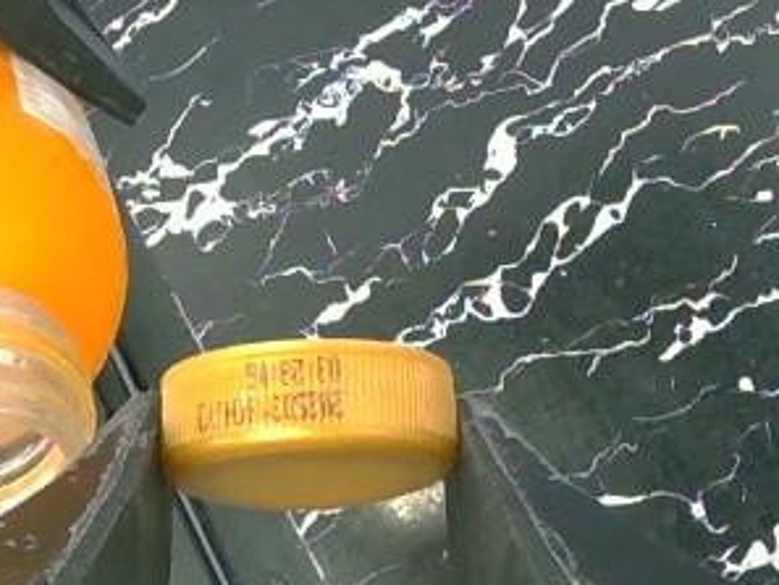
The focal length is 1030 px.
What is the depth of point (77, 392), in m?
0.15
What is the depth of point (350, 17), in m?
0.56
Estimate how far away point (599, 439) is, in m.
0.44
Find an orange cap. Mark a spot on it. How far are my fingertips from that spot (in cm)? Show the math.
Where the fingertips would meet: at (315, 420), depth ≈ 14.9 cm
Orange cap: at (308, 423), depth ≈ 12.1 cm
Ahead = object depth - fingertip depth = 12.1 - 14.9 = -2.8 cm
Right of the fingertips ≈ -0.1 cm
Down from the fingertips ≈ -0.3 cm
Straight-line distance = sqrt(ahead^2 + right^2 + down^2) = sqrt((-2.8)^2 + (-0.1)^2 + (-0.3)^2) = 2.8 cm
